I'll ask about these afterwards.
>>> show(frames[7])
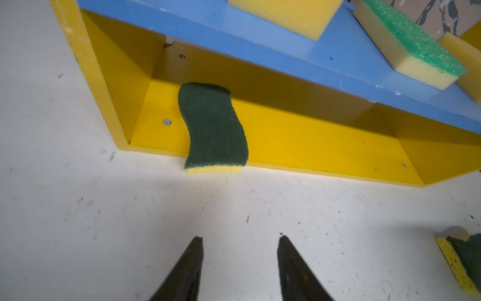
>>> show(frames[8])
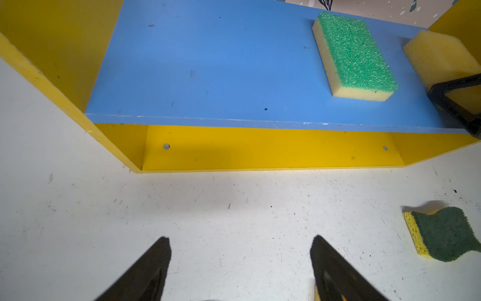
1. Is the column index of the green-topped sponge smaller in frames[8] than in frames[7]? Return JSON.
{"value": "no"}
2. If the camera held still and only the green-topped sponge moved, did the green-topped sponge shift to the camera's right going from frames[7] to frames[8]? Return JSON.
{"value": "yes"}
